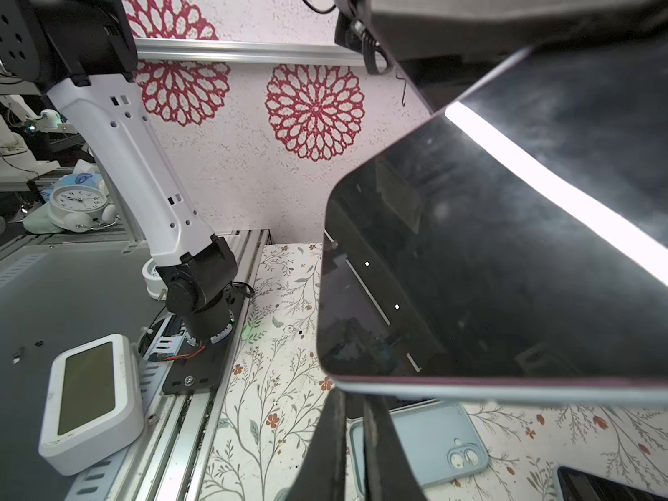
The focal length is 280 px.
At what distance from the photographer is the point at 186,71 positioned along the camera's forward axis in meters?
0.56

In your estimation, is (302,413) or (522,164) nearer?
(522,164)

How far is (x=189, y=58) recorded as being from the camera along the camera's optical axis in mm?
531

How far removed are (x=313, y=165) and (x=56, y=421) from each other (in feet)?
1.82

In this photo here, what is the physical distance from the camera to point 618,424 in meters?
0.33

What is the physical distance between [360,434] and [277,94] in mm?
586

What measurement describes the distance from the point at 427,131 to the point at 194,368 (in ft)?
1.46

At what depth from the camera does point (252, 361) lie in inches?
16.91

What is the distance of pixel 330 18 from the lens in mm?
522

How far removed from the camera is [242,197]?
0.70 m

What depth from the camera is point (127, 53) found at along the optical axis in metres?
0.30

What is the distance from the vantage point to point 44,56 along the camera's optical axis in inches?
9.89

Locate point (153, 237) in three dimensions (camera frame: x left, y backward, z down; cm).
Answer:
(21.2, -34.8, -1.5)

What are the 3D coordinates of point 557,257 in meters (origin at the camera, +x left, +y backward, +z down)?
(-0.041, -0.048, 0.001)

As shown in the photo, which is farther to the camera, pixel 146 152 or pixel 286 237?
pixel 286 237

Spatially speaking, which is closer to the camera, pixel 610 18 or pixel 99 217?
pixel 610 18

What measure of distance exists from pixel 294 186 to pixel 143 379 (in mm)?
455

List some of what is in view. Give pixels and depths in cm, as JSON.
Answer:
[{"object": "screen", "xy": [477, 281], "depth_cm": 5.7}]
